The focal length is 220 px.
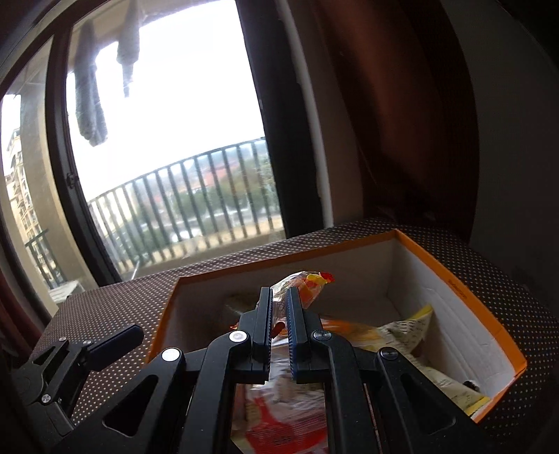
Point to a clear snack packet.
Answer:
(311,283)

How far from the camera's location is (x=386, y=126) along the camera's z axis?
14.22 inches

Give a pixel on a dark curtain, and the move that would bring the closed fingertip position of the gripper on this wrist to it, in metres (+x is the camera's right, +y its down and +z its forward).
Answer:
[402,122], offset (0.241, -0.277, 0.203)

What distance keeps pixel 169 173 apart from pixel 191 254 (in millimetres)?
296

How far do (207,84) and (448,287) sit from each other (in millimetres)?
705

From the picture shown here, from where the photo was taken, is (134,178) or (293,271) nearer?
(293,271)

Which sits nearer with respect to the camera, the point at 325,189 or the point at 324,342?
the point at 324,342

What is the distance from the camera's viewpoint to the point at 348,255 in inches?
10.28

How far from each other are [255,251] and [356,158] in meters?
0.356

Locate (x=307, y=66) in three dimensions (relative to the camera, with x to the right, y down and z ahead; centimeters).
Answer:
(6.4, -41.5, 38.2)

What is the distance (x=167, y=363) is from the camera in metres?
0.064

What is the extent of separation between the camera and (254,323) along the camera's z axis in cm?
9.6

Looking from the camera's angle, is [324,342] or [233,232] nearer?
[324,342]

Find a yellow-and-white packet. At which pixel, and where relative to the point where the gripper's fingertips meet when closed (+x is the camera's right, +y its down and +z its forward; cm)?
(416,328), offset (13.6, 4.9, 4.6)

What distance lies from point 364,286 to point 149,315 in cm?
42.1

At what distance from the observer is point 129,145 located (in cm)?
50.5

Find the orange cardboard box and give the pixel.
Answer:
(465,290)

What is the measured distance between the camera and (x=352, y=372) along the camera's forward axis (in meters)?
0.061

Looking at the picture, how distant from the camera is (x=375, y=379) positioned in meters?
0.065

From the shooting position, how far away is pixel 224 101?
0.517 meters

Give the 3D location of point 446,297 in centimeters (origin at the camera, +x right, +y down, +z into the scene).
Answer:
(16.6, 5.3, 16.5)
